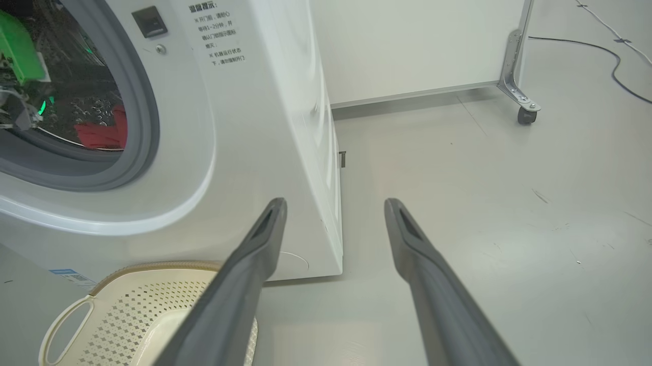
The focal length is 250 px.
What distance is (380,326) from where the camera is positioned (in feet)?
1.306

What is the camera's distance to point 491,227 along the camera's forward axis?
0.497 metres

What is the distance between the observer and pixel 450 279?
6.9 cm

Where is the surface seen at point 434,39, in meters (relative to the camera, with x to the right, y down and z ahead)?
(0.304, -0.394, 0.688)

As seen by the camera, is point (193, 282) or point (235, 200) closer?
point (235, 200)

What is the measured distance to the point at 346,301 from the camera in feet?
1.433

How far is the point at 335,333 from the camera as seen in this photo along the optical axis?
402mm

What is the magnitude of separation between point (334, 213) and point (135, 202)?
0.295 metres

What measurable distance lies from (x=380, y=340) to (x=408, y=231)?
379 millimetres

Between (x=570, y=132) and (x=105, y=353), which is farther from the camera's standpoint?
(x=570, y=132)

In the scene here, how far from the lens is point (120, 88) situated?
0.225 m

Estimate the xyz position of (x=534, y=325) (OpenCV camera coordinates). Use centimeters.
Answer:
(31.6, 21.7, 36.2)

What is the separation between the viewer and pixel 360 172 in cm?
68.2

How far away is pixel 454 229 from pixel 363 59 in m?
0.530

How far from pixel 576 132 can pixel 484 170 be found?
297mm

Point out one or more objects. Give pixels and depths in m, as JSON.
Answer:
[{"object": "clothes", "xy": [102, 133], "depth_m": 0.348}, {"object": "caster", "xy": [524, 112], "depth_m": 0.681}, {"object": "basket", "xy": [142, 305], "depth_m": 0.441}, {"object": "white washing machine", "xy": [245, 126], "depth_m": 0.238}]

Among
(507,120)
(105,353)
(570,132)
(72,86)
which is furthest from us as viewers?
(507,120)

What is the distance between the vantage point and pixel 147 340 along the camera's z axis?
0.441m
